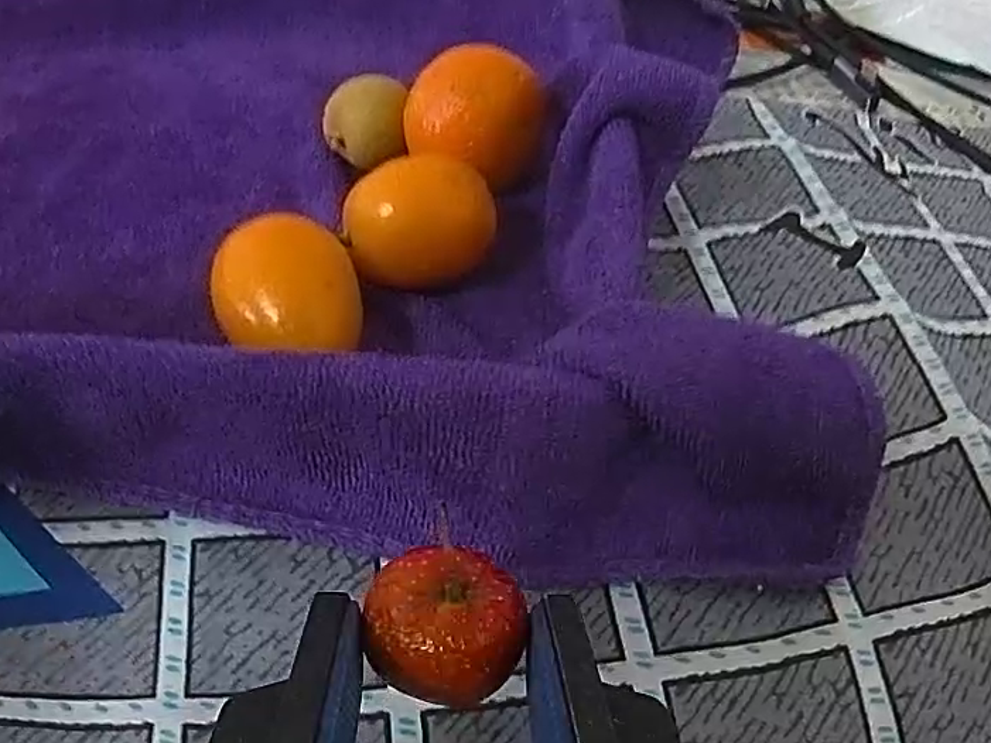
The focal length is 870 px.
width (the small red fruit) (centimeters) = 2.2
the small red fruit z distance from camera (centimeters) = 11.0
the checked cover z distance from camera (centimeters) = 15.4
